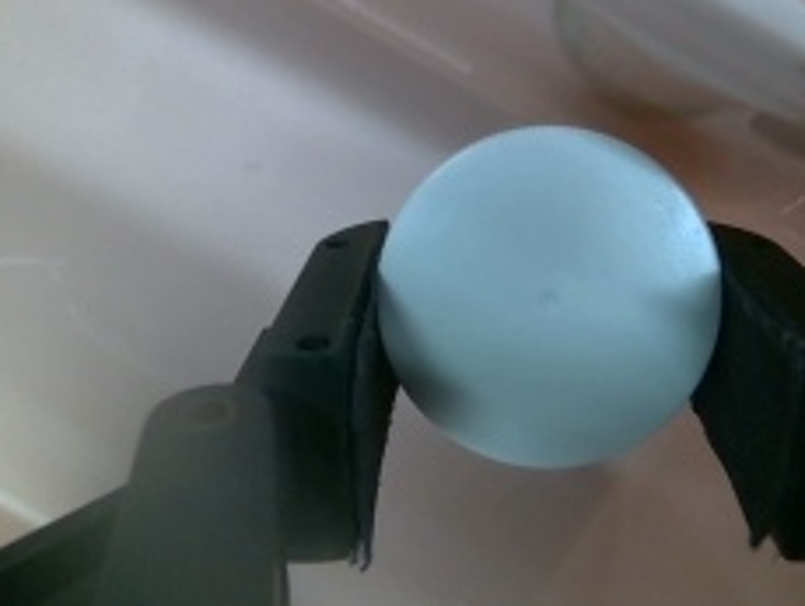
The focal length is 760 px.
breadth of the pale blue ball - 0.039 m
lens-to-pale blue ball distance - 0.086 m
